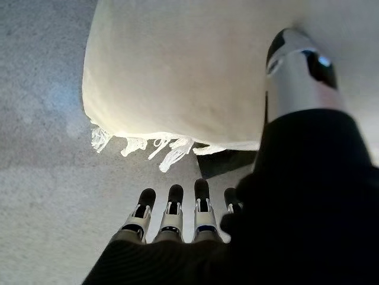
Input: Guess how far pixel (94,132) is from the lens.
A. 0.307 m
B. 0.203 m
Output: A
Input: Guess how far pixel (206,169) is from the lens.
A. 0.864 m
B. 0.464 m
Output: B
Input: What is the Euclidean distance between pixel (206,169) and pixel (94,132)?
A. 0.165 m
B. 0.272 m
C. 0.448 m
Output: B
